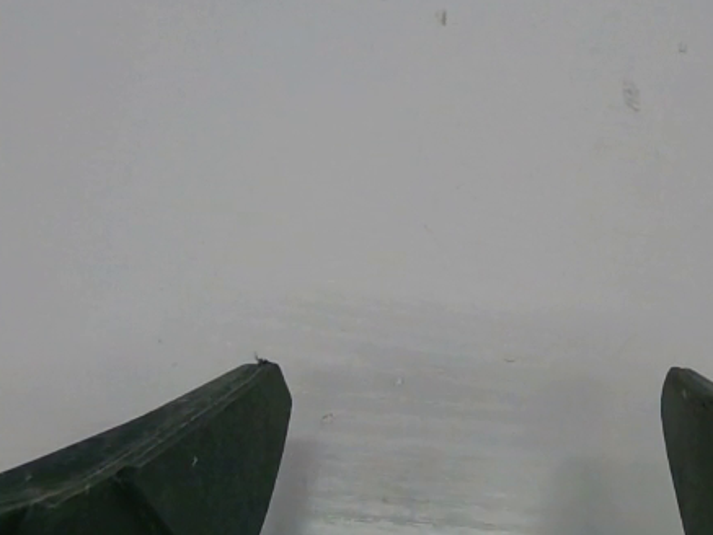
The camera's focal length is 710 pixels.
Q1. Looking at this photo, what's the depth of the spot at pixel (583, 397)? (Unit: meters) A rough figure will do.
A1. 0.19

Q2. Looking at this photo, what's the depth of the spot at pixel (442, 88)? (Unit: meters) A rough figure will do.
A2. 0.25

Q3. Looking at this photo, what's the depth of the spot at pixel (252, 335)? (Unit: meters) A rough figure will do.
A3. 0.20

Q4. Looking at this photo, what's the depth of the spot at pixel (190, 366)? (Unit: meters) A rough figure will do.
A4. 0.20

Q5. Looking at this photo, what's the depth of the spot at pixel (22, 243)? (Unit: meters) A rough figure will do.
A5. 0.22

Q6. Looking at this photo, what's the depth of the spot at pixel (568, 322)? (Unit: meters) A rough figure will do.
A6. 0.20

